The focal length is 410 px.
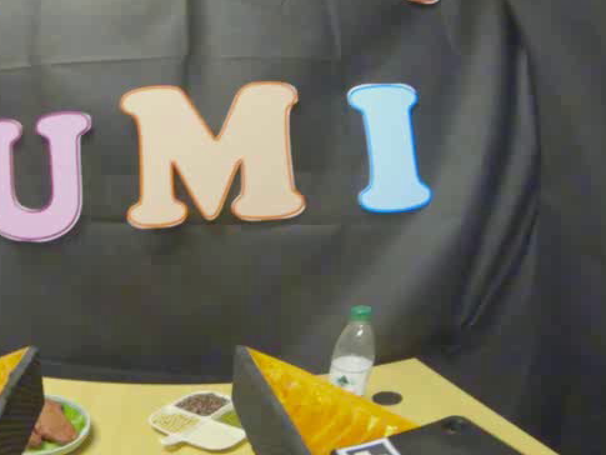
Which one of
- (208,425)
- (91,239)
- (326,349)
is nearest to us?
(208,425)

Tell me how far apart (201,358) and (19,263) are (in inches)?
18.23

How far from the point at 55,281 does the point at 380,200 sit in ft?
2.342

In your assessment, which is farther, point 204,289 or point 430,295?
point 430,295

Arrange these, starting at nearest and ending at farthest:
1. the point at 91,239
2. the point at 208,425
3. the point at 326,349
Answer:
the point at 208,425 < the point at 91,239 < the point at 326,349

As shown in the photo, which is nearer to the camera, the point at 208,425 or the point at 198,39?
the point at 208,425

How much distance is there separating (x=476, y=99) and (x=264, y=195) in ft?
1.915

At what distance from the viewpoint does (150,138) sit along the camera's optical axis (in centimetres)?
75.2

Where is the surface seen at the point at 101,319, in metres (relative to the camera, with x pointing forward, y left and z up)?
(0.764, 0.406, -0.231)

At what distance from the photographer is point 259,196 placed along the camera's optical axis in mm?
808

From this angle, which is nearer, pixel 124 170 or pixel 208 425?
pixel 208 425

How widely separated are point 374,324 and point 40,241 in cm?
74.8

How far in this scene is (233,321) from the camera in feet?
2.687

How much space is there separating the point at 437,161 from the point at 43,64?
35.75 inches

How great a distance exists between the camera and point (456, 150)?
886 mm

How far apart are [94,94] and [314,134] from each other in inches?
18.37

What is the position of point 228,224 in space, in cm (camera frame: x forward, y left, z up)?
(79.9, 14.7, 0.7)

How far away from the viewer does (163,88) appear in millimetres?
748

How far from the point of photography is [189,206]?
78.2 cm

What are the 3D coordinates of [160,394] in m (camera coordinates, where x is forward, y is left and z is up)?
(0.665, 0.233, -0.357)

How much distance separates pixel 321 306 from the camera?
853 millimetres

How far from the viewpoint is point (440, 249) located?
0.888 meters

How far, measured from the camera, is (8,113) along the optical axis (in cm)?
67.9
